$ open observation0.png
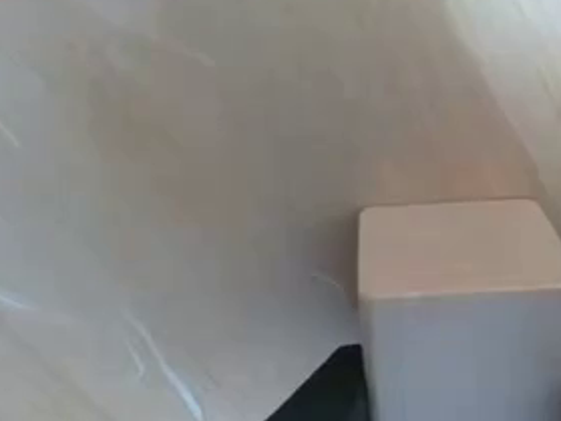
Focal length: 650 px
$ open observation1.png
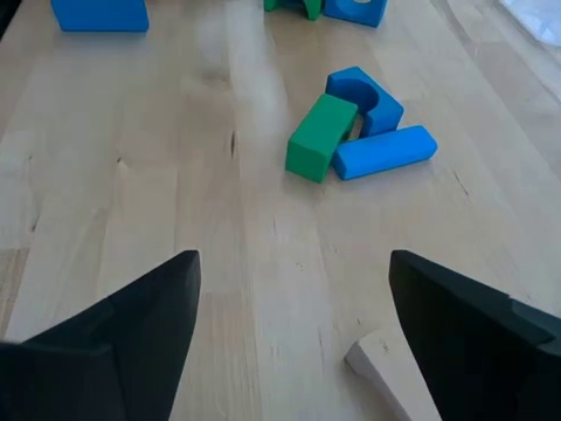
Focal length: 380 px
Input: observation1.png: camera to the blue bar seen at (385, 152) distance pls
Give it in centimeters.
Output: 28.0
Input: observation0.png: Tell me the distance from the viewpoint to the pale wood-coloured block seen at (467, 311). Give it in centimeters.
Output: 7.9
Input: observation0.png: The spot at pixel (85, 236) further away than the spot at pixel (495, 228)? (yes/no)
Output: Yes.
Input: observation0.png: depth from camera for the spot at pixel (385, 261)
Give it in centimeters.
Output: 8.8
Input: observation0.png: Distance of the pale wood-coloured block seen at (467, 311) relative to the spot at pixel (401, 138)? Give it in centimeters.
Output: 3.5
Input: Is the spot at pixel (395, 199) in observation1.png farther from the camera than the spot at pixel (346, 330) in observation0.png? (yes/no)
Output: Yes.
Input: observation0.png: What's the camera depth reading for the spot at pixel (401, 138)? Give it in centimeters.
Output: 10.4
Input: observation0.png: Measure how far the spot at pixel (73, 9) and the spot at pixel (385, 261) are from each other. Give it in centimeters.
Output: 5.8
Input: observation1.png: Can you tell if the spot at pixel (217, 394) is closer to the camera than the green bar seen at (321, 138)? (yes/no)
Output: Yes.
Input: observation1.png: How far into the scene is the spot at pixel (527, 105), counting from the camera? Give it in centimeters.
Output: 34.2
